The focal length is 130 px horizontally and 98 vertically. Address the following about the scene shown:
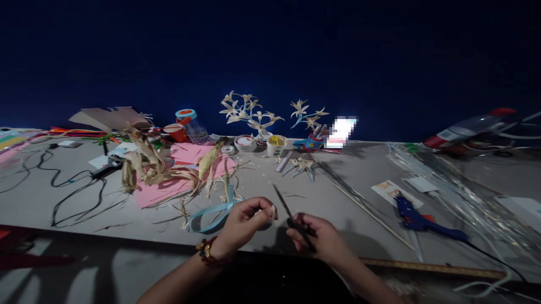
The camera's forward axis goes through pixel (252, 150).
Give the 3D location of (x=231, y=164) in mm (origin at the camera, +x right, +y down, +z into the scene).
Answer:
(-77, 70, 491)

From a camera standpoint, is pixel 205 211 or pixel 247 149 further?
pixel 247 149

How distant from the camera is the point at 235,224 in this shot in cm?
21.6

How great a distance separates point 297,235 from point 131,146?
741 millimetres

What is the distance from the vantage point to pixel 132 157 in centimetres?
48.5

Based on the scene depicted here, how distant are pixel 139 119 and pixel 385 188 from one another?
3.059 ft

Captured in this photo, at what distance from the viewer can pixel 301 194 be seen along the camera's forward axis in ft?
1.32

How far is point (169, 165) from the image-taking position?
1.626 ft

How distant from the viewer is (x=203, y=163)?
1.544ft

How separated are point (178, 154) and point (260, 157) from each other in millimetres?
326

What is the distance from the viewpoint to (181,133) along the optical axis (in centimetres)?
55.9

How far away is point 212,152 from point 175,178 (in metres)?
0.17

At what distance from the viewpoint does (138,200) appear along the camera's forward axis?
15.85 inches

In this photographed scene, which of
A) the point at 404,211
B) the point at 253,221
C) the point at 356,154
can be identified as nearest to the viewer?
the point at 253,221

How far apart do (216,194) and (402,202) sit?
20.90 inches

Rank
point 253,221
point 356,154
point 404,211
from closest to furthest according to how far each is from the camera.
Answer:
point 253,221
point 404,211
point 356,154

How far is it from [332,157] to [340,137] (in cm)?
12.2

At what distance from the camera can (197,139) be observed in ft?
1.79

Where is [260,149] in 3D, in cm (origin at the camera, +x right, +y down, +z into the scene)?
(3.5, -0.7, 55.1)

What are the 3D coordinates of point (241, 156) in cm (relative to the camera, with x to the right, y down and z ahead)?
(-4.3, 3.4, 52.3)

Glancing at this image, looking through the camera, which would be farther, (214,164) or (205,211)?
(214,164)

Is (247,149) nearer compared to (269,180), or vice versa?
(269,180)

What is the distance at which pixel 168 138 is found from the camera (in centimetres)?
61.3
